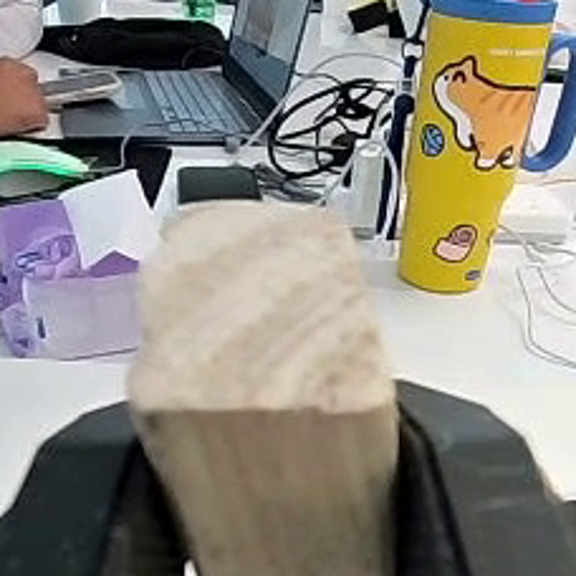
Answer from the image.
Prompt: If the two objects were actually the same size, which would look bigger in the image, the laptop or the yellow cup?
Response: the yellow cup

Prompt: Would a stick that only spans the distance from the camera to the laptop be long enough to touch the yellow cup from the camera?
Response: yes

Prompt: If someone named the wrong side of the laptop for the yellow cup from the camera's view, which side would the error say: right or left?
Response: left

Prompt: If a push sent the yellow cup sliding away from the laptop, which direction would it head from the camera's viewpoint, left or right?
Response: right

